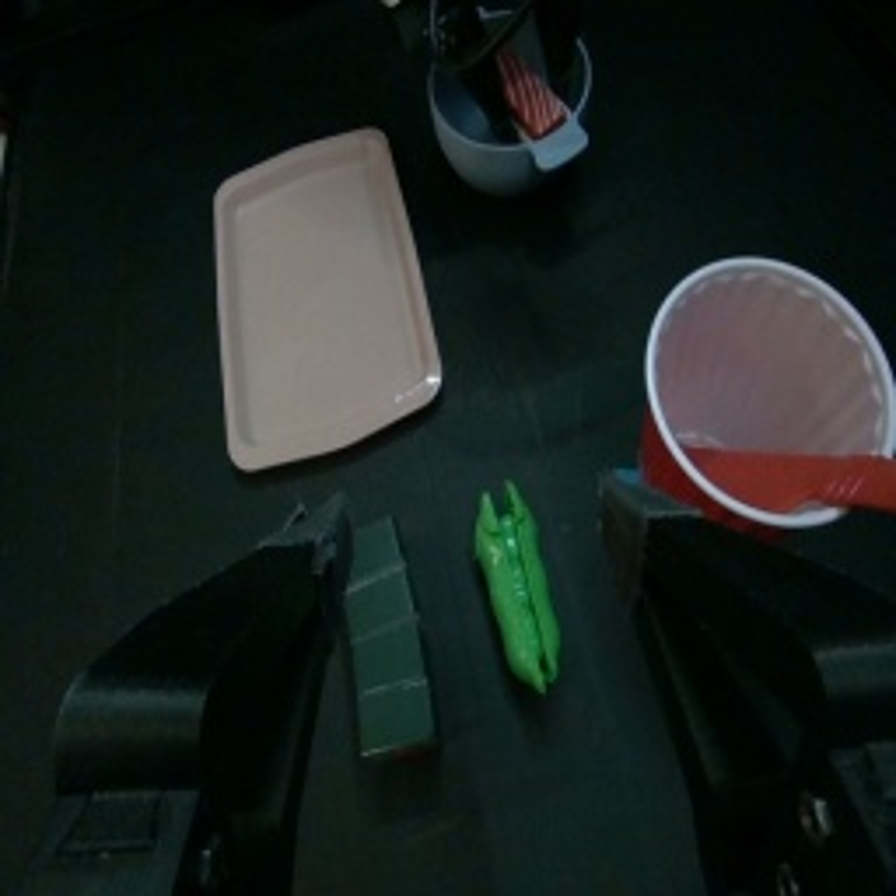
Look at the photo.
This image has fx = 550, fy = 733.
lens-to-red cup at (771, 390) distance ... 282 mm
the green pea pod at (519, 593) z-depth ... 298 mm
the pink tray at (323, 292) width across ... 153 mm
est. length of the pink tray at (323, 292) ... 228 mm
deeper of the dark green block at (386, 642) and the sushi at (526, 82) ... the sushi
